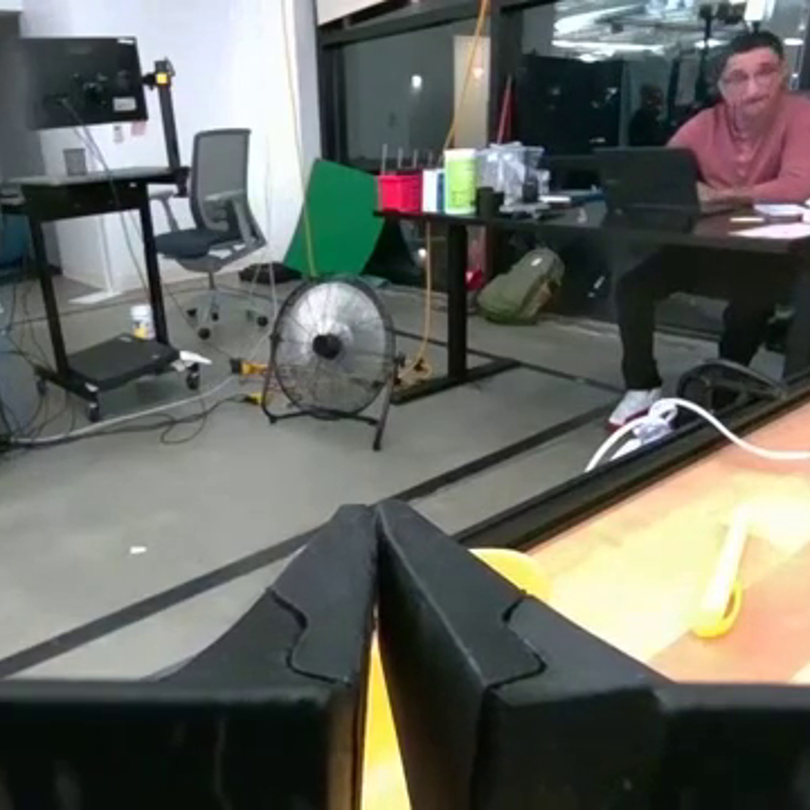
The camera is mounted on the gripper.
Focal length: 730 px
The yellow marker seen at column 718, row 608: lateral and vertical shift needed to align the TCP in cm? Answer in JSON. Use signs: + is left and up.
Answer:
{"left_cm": -19.8, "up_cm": -16.5}
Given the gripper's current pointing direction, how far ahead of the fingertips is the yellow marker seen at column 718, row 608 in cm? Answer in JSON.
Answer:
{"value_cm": 21.7}
